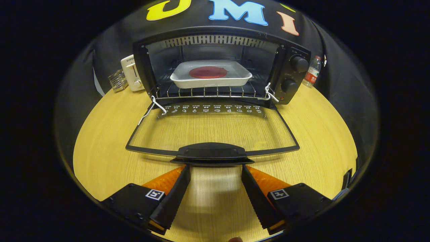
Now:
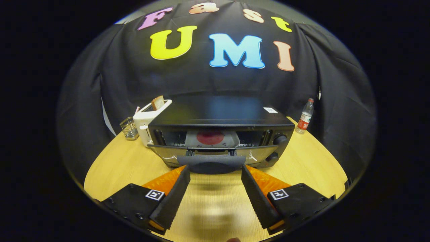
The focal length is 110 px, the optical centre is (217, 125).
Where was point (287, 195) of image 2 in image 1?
on the gripper
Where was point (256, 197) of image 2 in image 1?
on the gripper
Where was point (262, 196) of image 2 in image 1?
on the gripper
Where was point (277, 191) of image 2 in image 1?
on the gripper
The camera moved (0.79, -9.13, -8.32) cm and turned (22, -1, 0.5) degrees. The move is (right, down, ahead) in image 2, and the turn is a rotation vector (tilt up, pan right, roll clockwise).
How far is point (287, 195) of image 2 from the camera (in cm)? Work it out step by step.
Same point in image 1: it moves with the camera, so can't triangulate
Depth by eye ≈ 5.6 cm
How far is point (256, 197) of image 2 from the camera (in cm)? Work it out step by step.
Same point in image 1: it moves with the camera, so can't triangulate
Depth by eye ≈ 7.8 cm
